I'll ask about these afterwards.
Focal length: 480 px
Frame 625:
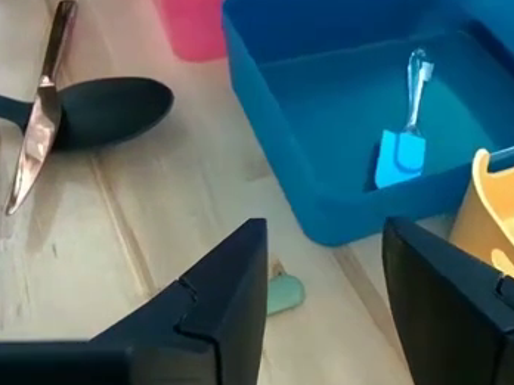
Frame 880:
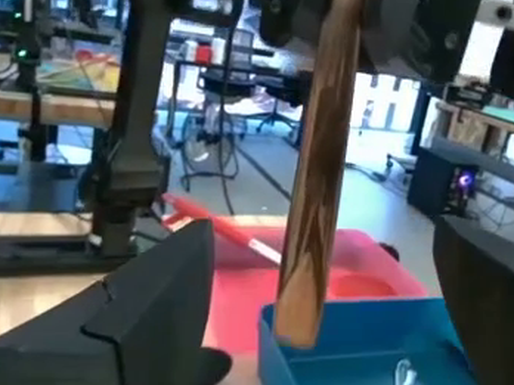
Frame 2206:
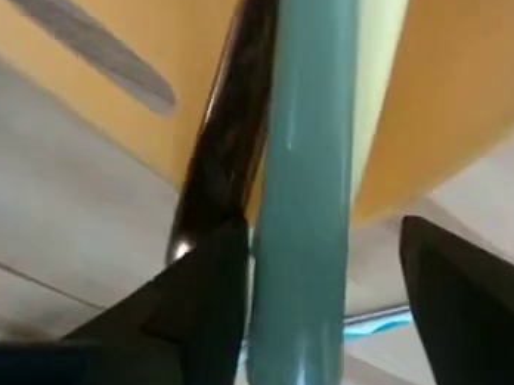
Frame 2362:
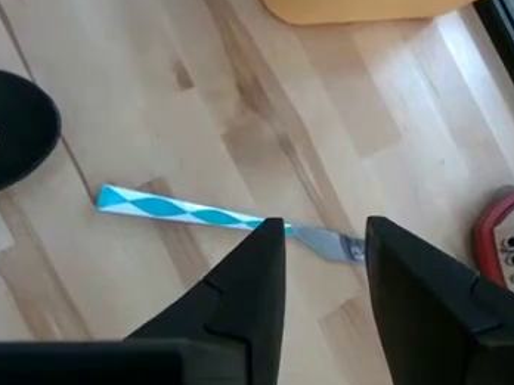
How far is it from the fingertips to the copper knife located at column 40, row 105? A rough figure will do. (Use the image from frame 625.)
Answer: Roughly 11 in.
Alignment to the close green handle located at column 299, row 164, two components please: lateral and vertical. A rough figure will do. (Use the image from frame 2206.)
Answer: 0 in to the left and 1 in up.
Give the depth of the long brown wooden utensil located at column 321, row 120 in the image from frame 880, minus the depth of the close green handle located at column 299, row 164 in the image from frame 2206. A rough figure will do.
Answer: 2 in.
